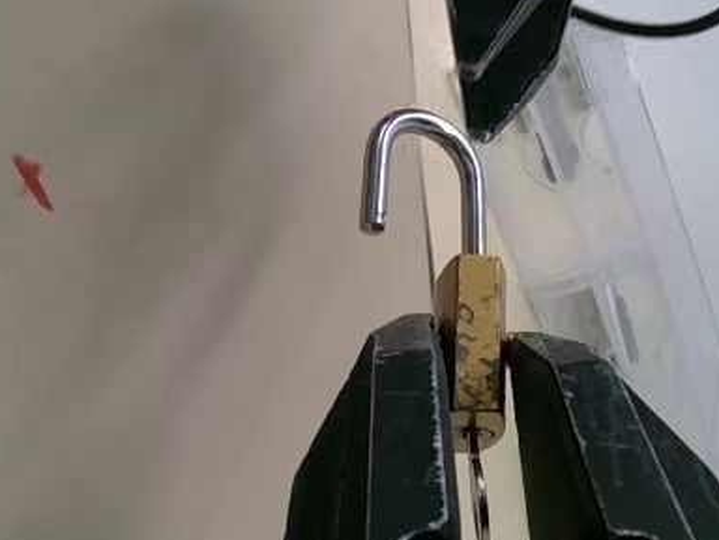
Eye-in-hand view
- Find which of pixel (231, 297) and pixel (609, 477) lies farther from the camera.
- pixel (231, 297)
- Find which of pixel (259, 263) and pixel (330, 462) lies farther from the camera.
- pixel (259, 263)
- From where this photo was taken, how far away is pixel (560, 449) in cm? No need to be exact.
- Estimated at 7 centimetres.
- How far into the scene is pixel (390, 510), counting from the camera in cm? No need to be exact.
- Depth: 6 centimetres.
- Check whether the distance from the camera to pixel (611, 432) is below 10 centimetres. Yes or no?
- yes
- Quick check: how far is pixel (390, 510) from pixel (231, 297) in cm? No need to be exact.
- I get 20 centimetres.
